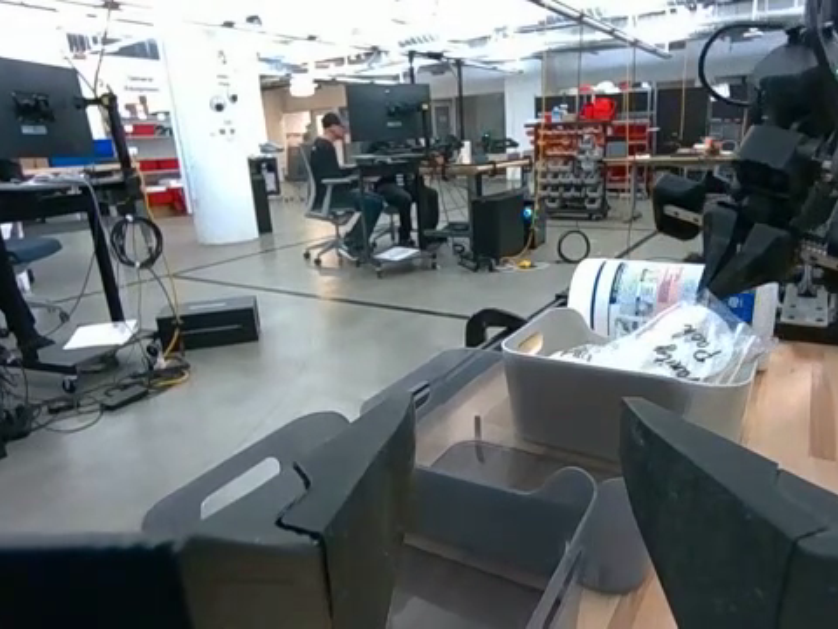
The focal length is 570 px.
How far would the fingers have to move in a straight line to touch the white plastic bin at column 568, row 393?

26.6 cm.

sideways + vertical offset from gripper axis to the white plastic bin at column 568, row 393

Right: 5.6 cm, then down: 11.5 cm.

